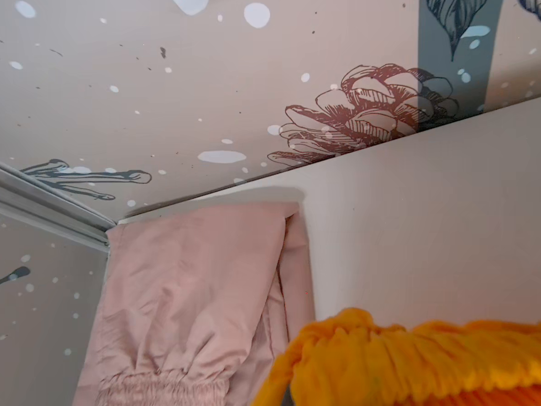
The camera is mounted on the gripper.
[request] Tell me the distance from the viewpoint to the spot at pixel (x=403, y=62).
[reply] 13.7 inches.
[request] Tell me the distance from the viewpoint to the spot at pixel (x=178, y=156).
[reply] 18.2 inches.
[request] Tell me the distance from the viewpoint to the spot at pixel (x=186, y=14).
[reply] 12.0 inches.
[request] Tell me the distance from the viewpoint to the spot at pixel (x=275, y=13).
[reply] 11.9 inches.
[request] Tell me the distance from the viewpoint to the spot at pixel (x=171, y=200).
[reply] 21.6 inches.
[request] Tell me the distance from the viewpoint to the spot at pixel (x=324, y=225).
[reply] 16.1 inches.
